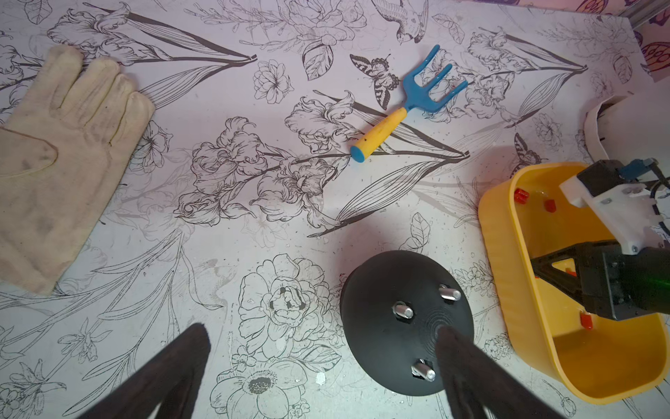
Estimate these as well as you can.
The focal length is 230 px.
(1) how far away is the black dome located at (381, 345) from the point at (335, 229)
Solution: ~14.2 cm
(2) Need depth of the black dome located at (381, 345) from the camera.
Solution: ~18.2 cm
(3) Distance of the point at (473, 130) from the lens?
Solution: ~37.0 cm
(4) How far off is the point at (263, 175) from whoever took this picture?
Solution: ~29.9 cm
